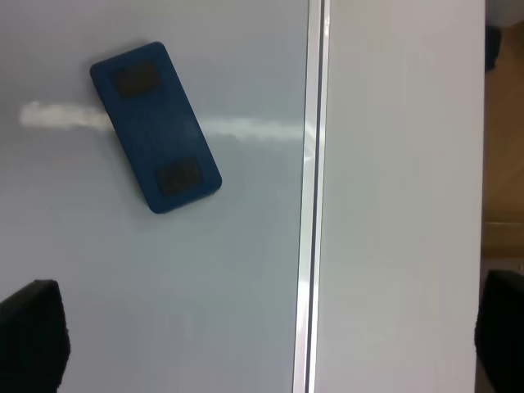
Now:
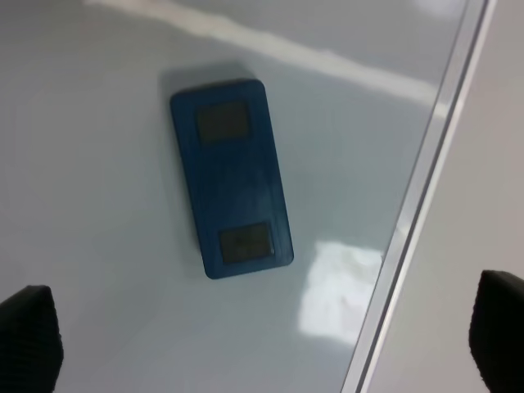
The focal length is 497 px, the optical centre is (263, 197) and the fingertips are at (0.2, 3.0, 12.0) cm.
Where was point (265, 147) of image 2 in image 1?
[176, 93]
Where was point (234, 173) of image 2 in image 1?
[156, 119]
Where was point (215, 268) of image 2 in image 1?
[158, 202]
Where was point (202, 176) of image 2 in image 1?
[130, 127]
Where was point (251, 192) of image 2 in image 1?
[174, 133]
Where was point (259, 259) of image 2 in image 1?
[194, 187]
